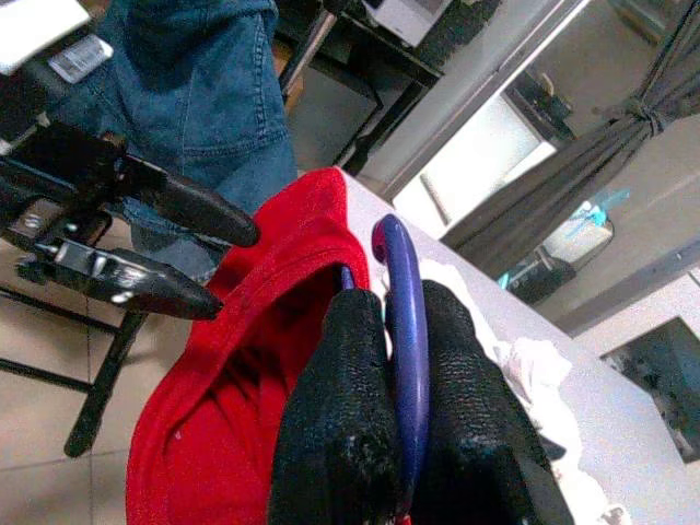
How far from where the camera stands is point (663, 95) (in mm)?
1180

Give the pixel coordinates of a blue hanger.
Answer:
[403, 296]

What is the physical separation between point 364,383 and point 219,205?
0.614 feet

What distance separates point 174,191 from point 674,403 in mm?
1088

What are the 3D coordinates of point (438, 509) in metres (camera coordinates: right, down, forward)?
(0.012, 0.033, 0.059)

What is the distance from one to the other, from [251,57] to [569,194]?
44.13 inches

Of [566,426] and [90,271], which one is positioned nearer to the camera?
[90,271]

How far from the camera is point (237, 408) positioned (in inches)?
9.20

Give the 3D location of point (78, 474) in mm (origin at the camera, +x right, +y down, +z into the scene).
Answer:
(-492, 391, 809)

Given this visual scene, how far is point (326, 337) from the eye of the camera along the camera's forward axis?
74 mm

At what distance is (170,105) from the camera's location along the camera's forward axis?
538 mm

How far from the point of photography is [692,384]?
2.951 feet

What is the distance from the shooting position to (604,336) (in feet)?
3.252

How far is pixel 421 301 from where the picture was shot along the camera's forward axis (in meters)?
0.071

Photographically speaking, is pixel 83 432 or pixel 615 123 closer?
pixel 83 432

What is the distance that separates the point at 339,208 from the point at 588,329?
994 millimetres

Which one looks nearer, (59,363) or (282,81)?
(282,81)

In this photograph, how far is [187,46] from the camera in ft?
1.680
